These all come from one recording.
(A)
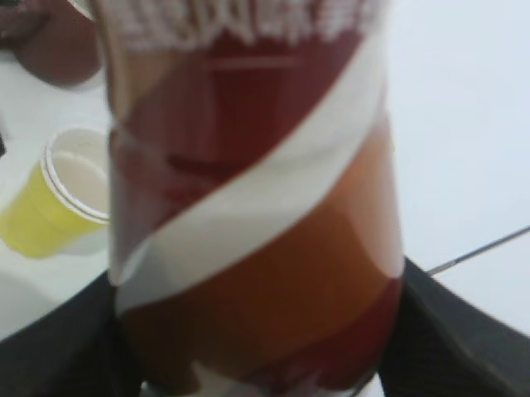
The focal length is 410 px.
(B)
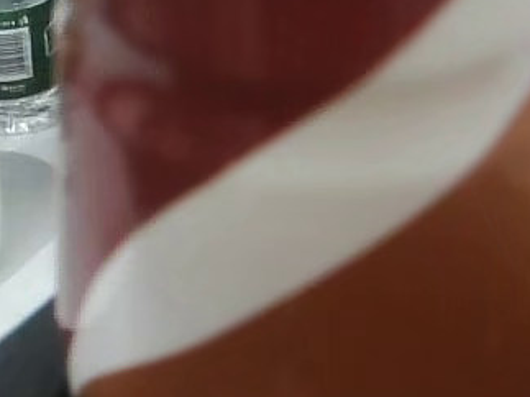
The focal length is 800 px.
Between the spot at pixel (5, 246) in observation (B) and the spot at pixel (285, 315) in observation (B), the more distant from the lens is the spot at pixel (5, 246) in observation (B).
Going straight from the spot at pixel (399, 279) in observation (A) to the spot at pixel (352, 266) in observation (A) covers 2.1 cm.
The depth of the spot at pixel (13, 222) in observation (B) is 44.1 cm.
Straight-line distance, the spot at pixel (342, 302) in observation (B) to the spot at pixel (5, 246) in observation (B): 38.7 cm.
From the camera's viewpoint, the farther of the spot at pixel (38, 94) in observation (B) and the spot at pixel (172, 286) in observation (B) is the spot at pixel (38, 94) in observation (B).
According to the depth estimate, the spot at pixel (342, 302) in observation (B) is 6.2 cm from the camera.
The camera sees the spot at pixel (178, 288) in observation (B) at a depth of 6.7 cm.
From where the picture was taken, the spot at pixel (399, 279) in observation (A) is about 9.1 cm away.
